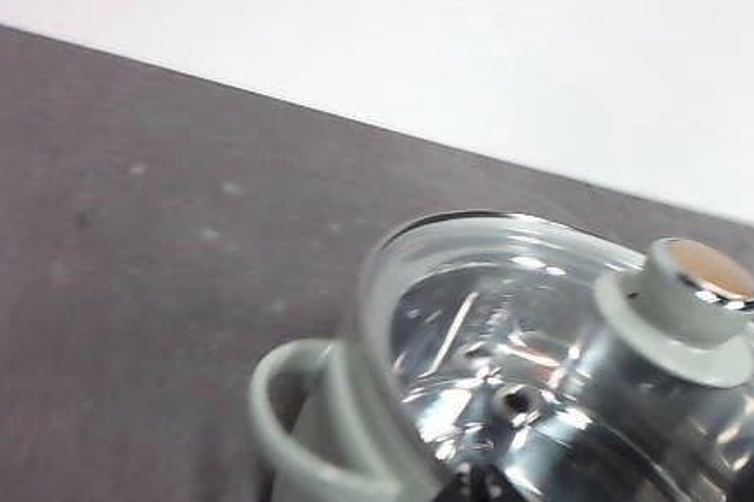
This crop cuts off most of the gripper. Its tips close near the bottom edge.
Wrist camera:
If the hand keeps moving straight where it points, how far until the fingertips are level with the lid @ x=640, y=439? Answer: 26.2 centimetres.
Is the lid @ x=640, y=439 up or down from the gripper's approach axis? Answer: Down.
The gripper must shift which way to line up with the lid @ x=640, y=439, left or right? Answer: Right.
